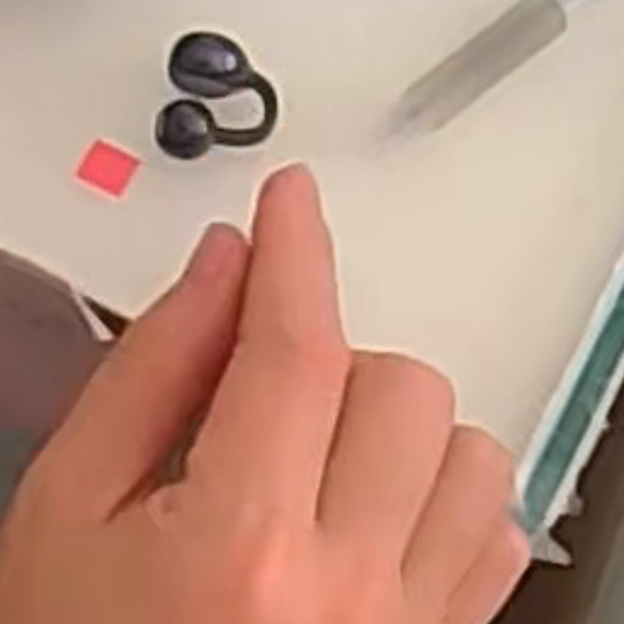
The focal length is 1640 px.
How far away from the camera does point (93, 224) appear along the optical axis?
1.154ft

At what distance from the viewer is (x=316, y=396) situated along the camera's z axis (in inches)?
11.17

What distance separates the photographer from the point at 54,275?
350mm

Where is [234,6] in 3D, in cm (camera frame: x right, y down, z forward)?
(-1.8, -6.9, 36.9)

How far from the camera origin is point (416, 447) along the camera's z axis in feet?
0.956

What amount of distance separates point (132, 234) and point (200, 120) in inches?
1.12

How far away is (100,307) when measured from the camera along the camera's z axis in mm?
349

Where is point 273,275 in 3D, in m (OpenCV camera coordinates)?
(-0.007, -0.007, 0.301)

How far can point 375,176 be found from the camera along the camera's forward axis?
354 millimetres

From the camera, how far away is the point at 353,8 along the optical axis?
375 mm

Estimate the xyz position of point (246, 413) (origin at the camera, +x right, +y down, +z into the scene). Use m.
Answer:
(-0.011, 0.018, 0.283)

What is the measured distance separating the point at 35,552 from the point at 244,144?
0.348 ft

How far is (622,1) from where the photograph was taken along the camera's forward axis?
0.373 m

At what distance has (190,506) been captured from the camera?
27.5 centimetres
